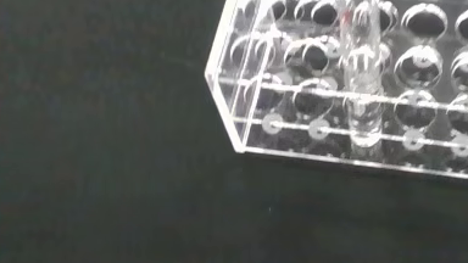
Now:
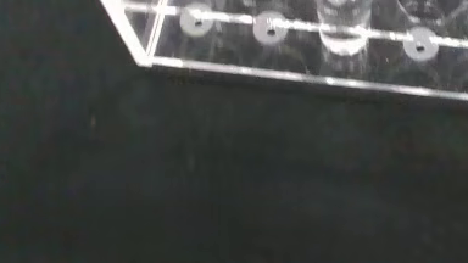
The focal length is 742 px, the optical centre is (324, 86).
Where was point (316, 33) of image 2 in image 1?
[347, 135]
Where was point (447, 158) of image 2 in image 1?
[430, 213]
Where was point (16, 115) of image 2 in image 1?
[162, 183]
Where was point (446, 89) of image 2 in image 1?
[431, 168]
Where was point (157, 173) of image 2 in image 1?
[249, 220]
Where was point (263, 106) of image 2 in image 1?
[314, 178]
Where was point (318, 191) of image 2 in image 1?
[349, 232]
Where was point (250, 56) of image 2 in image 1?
[306, 147]
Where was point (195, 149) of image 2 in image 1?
[272, 205]
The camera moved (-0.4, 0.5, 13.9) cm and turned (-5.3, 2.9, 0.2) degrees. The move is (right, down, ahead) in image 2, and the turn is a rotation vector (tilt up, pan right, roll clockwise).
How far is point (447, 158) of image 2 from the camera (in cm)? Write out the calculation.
Match in image 1: (430, 213)
Lens distortion: small
Corrected for the turn = (430, 213) rotated by (5.3, -2.9, -0.2) degrees = (391, 142)
Shift in x = 391 - 447 = -56 px
Pixels from centre = 391 - 324 = 67 px
Depth = (focal length · move right - pixels from centre · move ahead) / shift = (742 · (-0.4) - 67 · 13.9) / (-56) = (-296.8 - 931.3) / (-56) = -1228.1 / (-56) = 21.9 cm
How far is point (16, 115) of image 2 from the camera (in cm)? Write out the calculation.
Match in image 1: (162, 183)
Lens distortion: small
Corrected for the turn = (162, 183) rotated by (5.3, -2.9, -0.2) degrees = (124, 115)
Shift in x = 124 - 16 = 108 px
Pixels from centre = 124 - 324 = -200 px
Depth = (focal length · move right - pixels from centre · move ahead) / shift = (742 · (-0.4) - (-200) · 13.9) / 108 = (-296.8 - (-2780)) / 108 = 2483.2 / 108 = 23.0 cm
